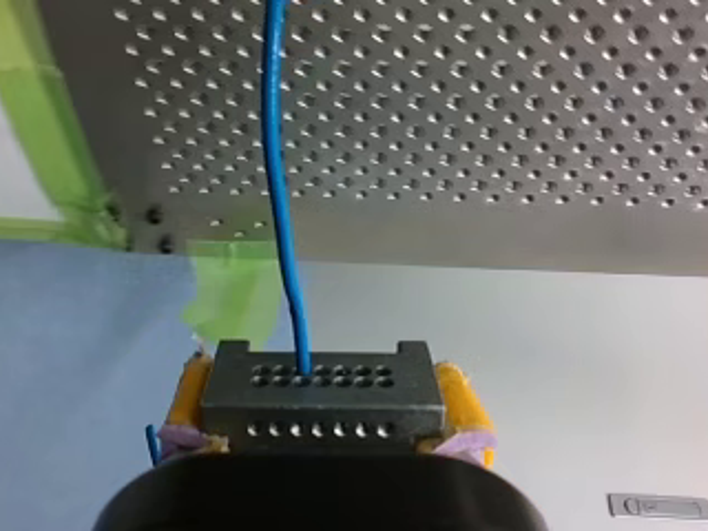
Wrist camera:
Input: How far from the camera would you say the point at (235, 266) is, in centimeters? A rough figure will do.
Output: 48
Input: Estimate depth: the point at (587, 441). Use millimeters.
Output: 858
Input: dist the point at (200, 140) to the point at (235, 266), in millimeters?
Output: 114
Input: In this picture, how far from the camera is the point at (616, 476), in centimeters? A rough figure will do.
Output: 83
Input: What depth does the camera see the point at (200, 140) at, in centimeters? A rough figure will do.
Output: 40
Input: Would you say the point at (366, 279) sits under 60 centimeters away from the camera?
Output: No.
